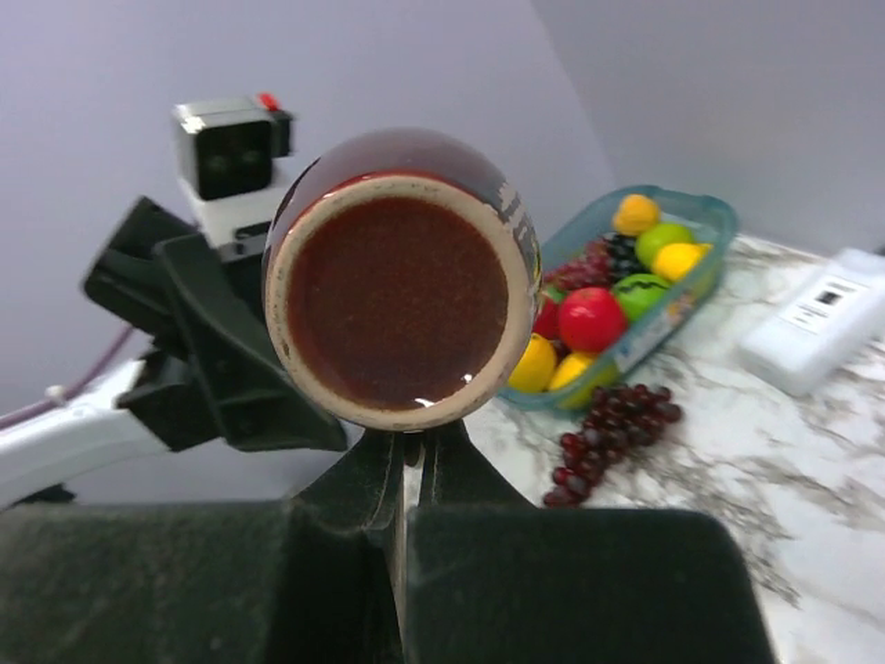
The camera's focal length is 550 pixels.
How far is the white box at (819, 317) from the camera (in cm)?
53.1
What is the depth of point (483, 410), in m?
0.782
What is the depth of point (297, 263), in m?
0.089
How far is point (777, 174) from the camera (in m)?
0.613
